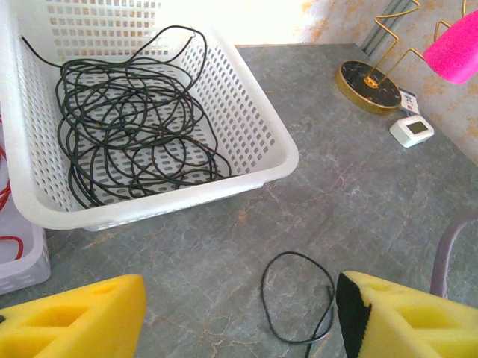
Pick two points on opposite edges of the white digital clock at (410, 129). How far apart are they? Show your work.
True size: about 5.7 cm
Opposite edges: (405, 118), (418, 143)
Apparent size = sqrt((418 - 405)^2 + (143 - 118)^2) = 28 px
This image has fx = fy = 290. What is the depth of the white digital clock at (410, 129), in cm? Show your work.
Depth = focal length * true size / apparent size = 290 * 5.7 / 28 = 59.0 cm
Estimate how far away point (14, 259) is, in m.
0.281
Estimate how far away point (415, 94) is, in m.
0.744
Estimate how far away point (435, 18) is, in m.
0.670
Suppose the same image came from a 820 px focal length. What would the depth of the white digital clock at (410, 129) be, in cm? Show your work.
Depth = focal length * true size / apparent size = 820 * 5.7 / 28 = 166.9 cm
